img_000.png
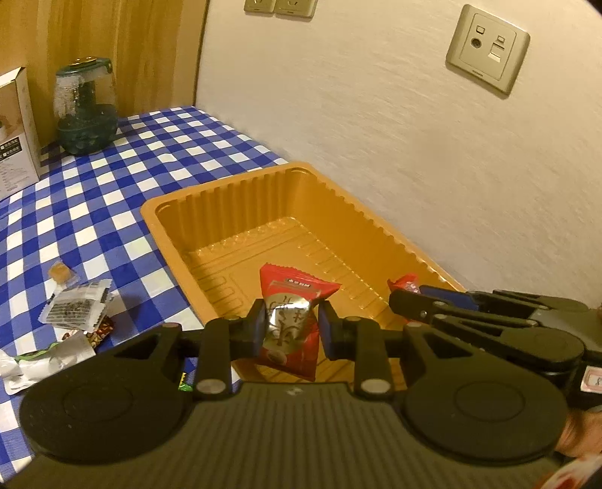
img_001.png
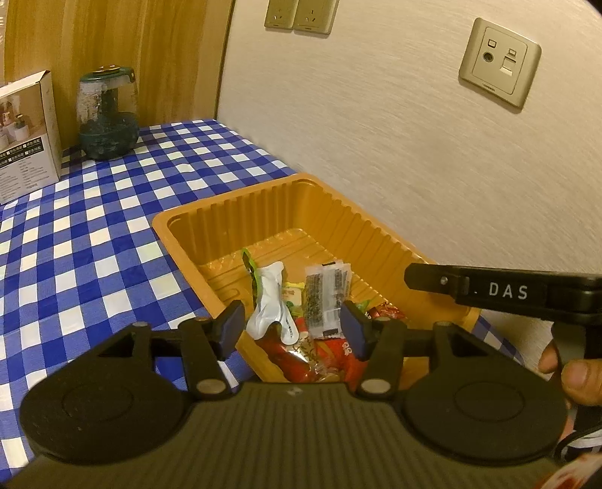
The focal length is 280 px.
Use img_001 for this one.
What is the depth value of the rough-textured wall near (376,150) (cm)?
37.6 centimetres
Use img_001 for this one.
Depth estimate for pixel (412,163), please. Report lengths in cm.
33.9 centimetres
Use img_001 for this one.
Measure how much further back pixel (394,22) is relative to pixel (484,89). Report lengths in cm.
4.7 centimetres
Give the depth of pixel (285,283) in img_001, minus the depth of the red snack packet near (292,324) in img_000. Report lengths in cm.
15.6 centimetres
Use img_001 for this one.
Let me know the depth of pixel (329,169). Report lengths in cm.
45.3 centimetres
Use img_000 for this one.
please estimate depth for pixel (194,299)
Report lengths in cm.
18.4 centimetres
